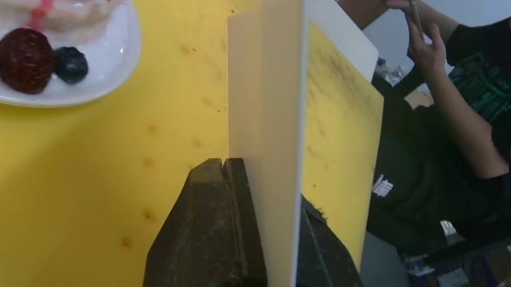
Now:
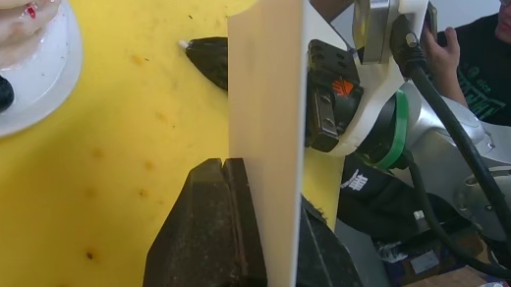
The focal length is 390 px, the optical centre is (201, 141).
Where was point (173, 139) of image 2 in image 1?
[218, 122]
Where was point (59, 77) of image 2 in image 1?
[123, 57]
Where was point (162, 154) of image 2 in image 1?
[209, 135]
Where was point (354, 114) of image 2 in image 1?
moved
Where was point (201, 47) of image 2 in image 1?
hidden
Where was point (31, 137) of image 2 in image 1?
[99, 108]
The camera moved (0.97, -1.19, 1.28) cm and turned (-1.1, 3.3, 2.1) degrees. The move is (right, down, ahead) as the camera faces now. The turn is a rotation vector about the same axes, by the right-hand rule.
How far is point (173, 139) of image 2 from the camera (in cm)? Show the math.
Same point in image 1: (218, 122)
Lens distortion: small
Corrected for the turn = (218, 122) rotated by (1.1, -3.3, -2.1) degrees = (195, 114)
Disparity in y = 114 - 139 = -25 px
Pixels from centre = 114 - 141 = -27 px
Depth = (focal length · move down - pixels from centre · move ahead) / disparity = (390 · (-1.19) - (-27) · 1.28) / (-25) = (-464.1 - (-34.56)) / (-25) = -429.54 / (-25) = 17.2 cm
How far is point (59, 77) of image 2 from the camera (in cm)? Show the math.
Same point in image 1: (123, 57)
Lens distortion: small
Corrected for the turn = (123, 57) rotated by (1.1, -3.3, -2.1) degrees = (96, 51)
Disparity in x = 96 - 59 = 37 px
Pixels from centre = 96 - 201 = -105 px
Depth = (focal length · move right - pixels from centre · move ahead) / disparity = (390 · 0.97 - (-105) · 1.28) / 37 = (378.3 - (-134.4)) / 37 = 512.7 / 37 = 13.9 cm
